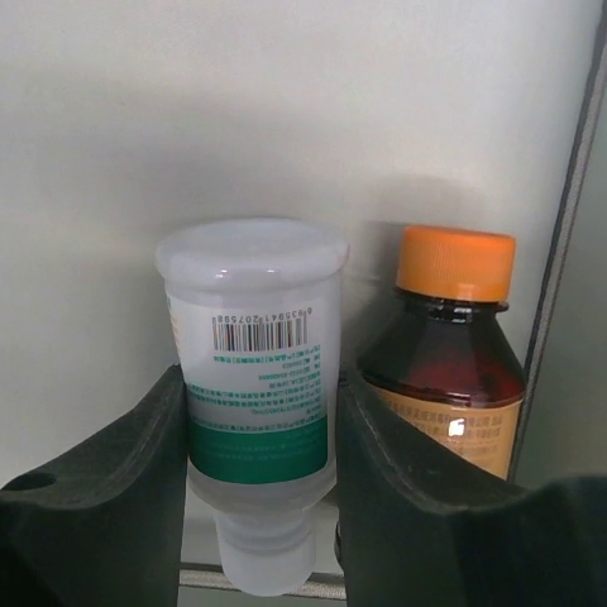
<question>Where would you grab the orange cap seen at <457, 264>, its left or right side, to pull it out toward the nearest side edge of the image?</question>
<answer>right</answer>
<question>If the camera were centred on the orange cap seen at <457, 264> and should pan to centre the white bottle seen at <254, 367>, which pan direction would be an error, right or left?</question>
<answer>right</answer>
